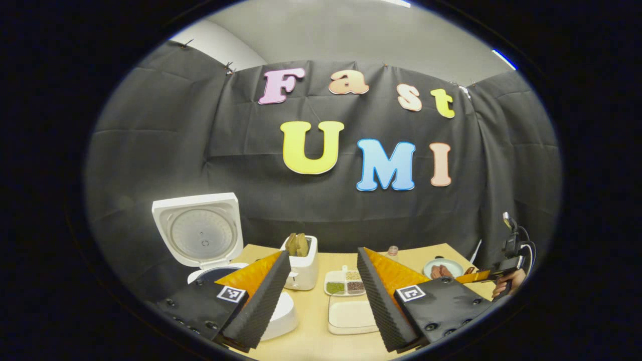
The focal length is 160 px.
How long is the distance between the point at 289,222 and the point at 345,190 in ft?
1.31

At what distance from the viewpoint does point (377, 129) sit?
0.84 meters

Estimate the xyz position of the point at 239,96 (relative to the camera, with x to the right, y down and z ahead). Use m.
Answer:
(-0.575, -0.691, 0.845)

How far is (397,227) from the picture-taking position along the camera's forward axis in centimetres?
89.0

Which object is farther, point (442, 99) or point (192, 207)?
point (442, 99)

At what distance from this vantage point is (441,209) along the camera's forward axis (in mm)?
854

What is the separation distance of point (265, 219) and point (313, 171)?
0.45 m

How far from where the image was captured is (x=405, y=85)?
77.3cm

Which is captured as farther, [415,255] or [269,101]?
[269,101]

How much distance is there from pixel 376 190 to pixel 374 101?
0.62 metres

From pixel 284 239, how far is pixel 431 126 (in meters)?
1.26

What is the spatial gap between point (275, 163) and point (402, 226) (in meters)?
0.89

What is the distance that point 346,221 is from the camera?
0.91 meters

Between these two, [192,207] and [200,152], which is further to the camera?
[200,152]

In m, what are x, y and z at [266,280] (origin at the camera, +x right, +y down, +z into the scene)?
(-0.039, 0.077, 0.087)

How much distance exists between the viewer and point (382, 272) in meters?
0.10

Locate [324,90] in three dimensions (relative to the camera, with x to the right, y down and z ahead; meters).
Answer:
(0.010, -0.655, 0.838)

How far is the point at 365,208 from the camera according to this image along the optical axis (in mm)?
895

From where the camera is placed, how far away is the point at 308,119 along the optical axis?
2.820ft

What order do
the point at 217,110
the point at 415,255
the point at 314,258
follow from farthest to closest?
1. the point at 217,110
2. the point at 415,255
3. the point at 314,258

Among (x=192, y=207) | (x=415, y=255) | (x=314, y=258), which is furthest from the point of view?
(x=415, y=255)

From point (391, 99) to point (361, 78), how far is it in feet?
0.83

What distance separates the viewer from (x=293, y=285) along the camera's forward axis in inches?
19.49
